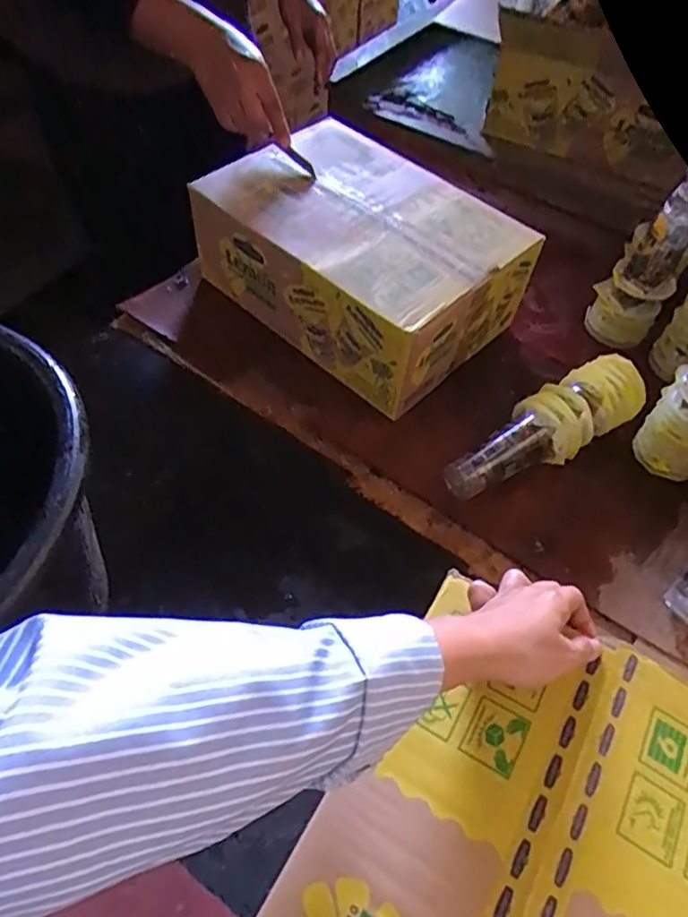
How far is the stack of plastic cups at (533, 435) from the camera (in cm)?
65.6
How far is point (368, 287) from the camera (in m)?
0.693
